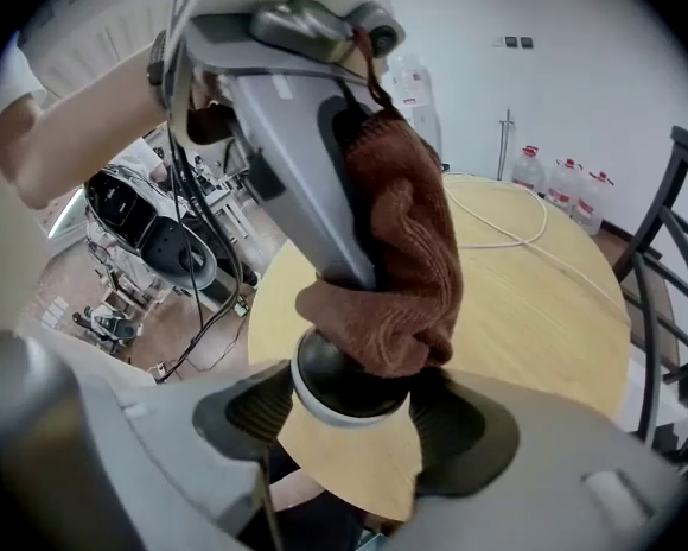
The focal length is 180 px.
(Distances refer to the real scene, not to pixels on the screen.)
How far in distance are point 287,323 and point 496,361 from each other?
9.10 inches

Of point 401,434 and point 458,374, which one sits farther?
point 401,434

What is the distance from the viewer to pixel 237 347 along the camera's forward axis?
1.172m

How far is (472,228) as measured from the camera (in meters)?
0.224

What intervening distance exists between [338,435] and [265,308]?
0.197m

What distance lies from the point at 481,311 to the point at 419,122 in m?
1.729

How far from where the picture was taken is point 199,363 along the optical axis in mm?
1165

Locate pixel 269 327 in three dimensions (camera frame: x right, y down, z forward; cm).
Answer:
(-10.0, 7.0, 22.8)

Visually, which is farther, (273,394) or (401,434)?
(401,434)

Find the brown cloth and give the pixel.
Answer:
(397, 257)

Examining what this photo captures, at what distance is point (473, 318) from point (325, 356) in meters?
0.154

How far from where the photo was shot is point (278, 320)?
0.761 feet

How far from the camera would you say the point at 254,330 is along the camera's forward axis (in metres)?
0.234

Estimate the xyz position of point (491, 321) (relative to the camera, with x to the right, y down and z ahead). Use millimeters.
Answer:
(143, 44, 141)

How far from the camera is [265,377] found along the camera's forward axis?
0.216 feet

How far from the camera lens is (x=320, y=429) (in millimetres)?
129

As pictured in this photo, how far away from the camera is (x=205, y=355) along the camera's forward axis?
1.205 metres

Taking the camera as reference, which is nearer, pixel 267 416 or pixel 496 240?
pixel 267 416
